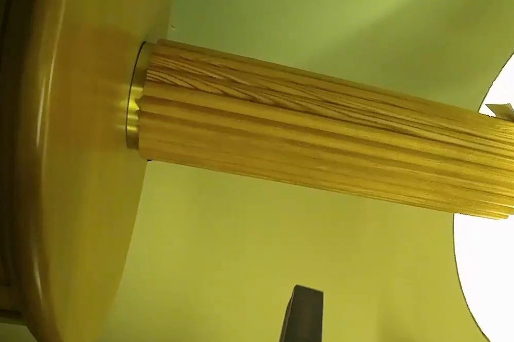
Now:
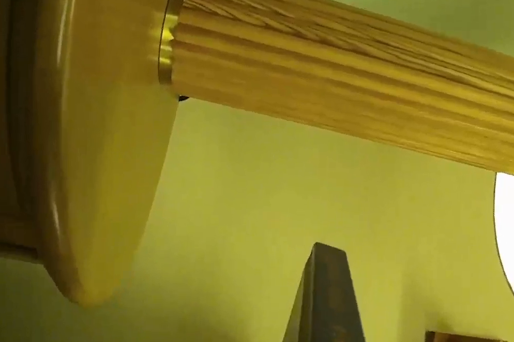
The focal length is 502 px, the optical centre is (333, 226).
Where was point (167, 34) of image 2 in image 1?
[133, 104]
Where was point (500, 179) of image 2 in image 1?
[457, 217]
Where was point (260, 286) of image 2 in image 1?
[237, 333]
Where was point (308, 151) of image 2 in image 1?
[277, 197]
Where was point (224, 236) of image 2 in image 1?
[198, 286]
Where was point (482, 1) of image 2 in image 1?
[430, 50]
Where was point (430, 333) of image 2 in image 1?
out of view
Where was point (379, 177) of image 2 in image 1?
[347, 218]
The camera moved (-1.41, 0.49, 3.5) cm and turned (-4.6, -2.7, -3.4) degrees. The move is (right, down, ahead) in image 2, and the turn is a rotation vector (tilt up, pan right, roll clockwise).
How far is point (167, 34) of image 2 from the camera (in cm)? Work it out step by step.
In image 1: (133, 104)
Lens distortion: too large to triangulate
Estimated depth: about 41.3 cm
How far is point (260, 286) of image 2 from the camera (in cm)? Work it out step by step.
In image 1: (237, 333)
Lens distortion: small
Corrected for the turn = (237, 333) rotated by (4.6, 2.7, 3.4) degrees = (258, 286)
Parallax in x = 258 - 260 = -2 px, too small to triangulate
Estimated depth: about 124.6 cm
